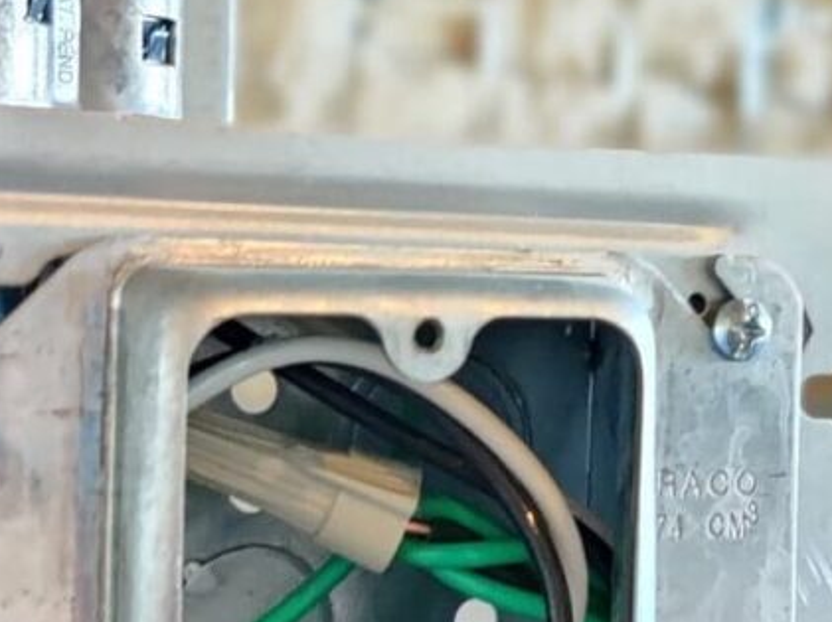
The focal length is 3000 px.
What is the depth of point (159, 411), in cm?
31.0
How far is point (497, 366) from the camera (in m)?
0.358
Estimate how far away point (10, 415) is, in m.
0.310
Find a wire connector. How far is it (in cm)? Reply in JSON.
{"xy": [309, 486], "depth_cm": 33.9}
